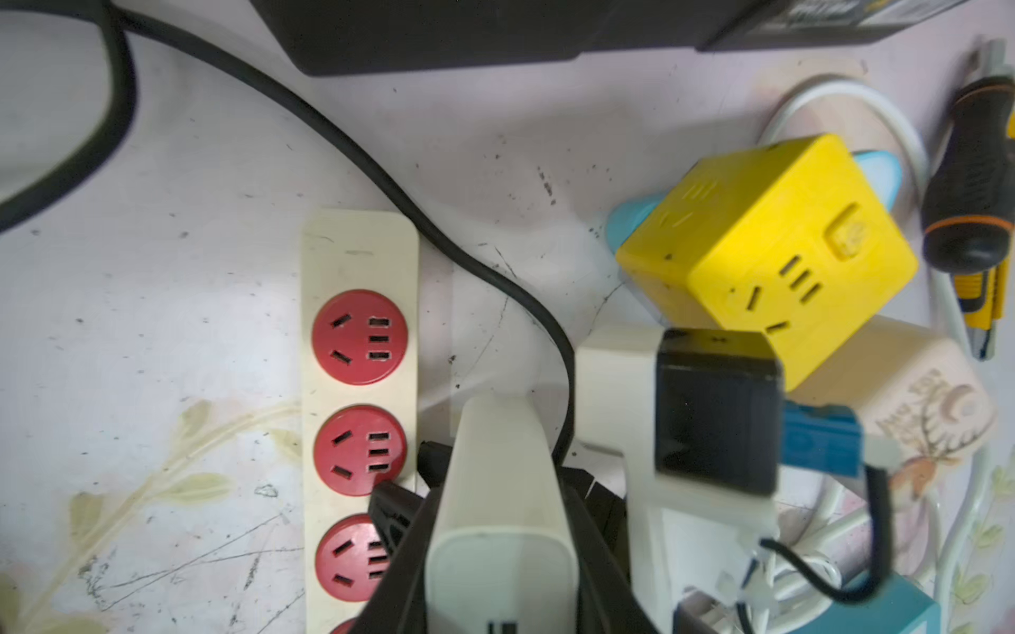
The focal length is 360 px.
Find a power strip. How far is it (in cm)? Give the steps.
Position in the image: (361, 248)
Endpoints: (301, 421), (417, 422)
Size in the image = sqrt((417 - 301)^2 + (422 - 421)^2) = 116 px
Physical size ≈ 4.6 cm
Distance = focal length * physical size / size in the image = 360 * 4.6 / 116 = 14.3 cm
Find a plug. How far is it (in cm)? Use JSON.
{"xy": [499, 493], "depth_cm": 6.7}
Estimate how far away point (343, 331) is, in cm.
14.2
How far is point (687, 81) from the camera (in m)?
0.196
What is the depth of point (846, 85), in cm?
21.8
